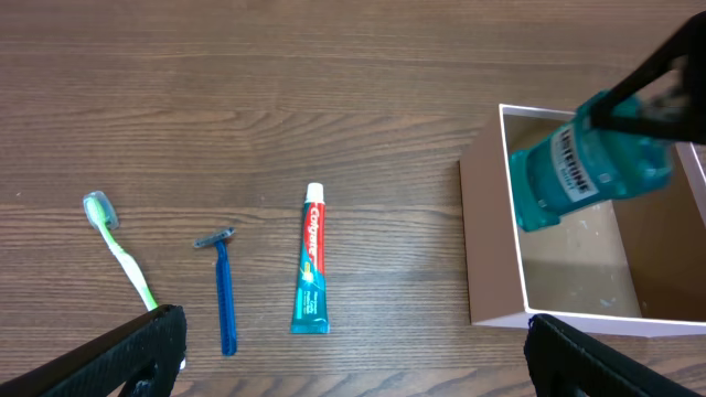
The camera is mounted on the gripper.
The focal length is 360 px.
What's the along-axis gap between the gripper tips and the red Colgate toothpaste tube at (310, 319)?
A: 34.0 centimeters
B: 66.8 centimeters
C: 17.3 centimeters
C
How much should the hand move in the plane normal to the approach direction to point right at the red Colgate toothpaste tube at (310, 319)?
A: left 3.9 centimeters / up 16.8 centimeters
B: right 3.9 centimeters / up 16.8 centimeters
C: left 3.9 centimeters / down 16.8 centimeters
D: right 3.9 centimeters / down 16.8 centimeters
C
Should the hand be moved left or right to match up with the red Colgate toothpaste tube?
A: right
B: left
B
